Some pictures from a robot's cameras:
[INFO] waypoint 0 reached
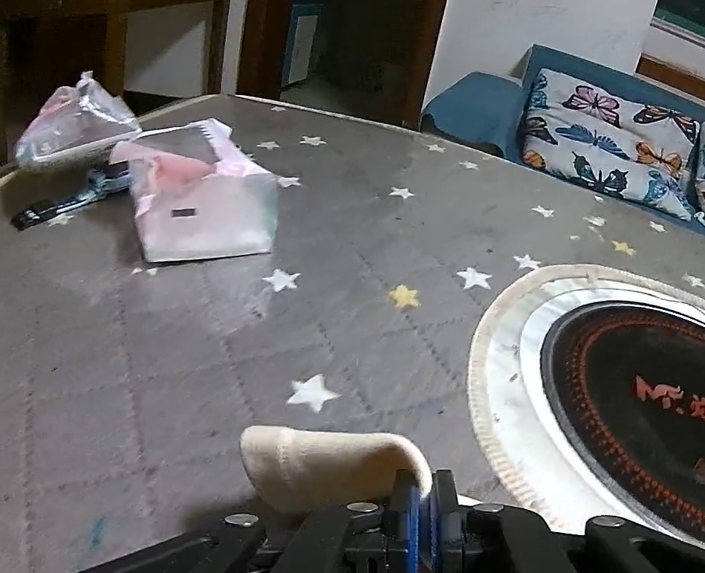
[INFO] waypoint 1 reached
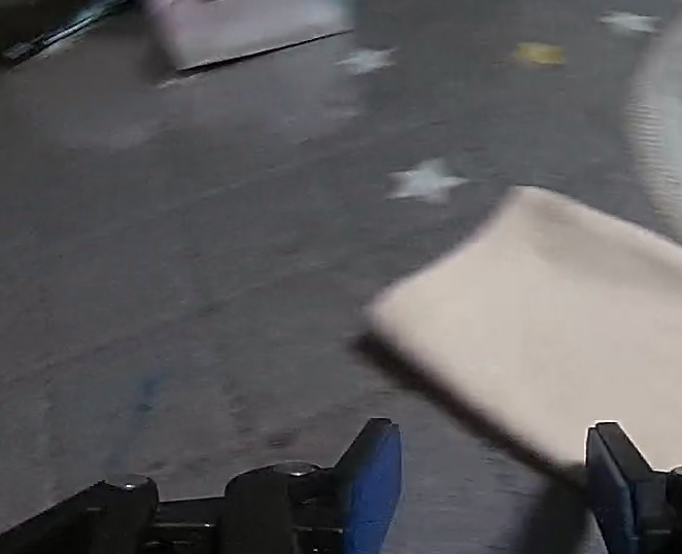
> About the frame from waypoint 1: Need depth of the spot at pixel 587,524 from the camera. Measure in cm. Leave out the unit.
16
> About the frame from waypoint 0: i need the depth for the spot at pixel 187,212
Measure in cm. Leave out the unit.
33
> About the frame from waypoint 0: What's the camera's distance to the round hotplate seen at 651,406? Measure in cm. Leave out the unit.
29
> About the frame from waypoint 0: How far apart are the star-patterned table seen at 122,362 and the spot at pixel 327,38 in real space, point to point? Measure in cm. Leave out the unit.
361
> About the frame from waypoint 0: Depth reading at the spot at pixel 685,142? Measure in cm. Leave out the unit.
166
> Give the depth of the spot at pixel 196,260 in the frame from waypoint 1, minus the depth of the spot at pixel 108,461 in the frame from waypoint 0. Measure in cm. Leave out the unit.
4
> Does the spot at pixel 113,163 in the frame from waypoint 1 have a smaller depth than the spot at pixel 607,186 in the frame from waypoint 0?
yes
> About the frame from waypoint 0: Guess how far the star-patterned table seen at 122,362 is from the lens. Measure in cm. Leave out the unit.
26
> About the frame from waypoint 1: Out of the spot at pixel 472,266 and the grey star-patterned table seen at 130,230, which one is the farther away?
grey star-patterned table seen at 130,230
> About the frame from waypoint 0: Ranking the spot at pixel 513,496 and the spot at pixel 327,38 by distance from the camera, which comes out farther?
spot at pixel 327,38
